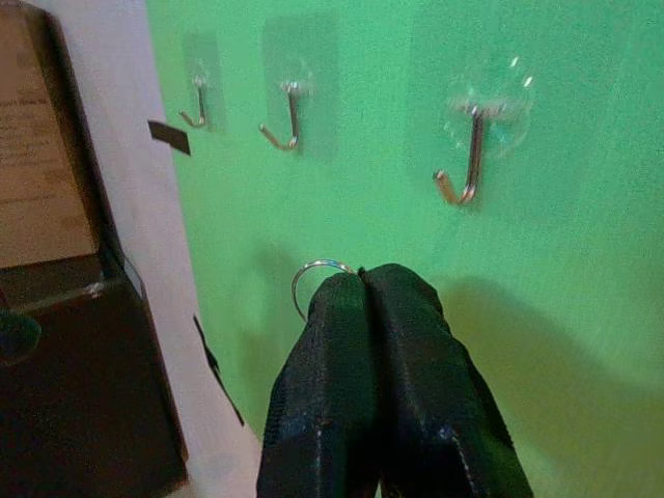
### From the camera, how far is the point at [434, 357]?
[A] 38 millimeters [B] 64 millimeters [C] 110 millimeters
[B]

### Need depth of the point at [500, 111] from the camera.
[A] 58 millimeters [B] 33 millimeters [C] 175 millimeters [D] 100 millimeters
[D]

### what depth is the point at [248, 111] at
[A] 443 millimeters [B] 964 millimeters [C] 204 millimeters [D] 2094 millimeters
[C]

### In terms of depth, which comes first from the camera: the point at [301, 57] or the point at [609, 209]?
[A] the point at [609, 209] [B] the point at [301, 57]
[A]

